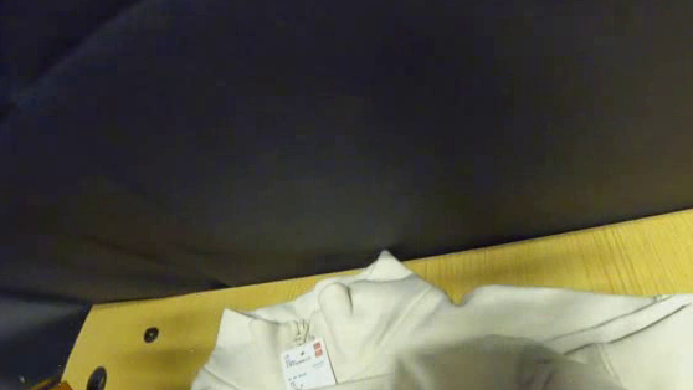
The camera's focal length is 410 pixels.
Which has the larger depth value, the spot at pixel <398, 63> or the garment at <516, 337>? the garment at <516, 337>
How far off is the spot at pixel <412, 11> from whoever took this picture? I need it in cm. 13.3 centimeters
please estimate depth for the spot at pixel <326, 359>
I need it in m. 0.256 meters
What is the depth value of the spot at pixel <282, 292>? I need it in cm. 33.6 centimeters
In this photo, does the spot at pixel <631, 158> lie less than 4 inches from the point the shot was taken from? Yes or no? no
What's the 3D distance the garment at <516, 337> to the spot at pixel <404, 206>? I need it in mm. 110 millimeters
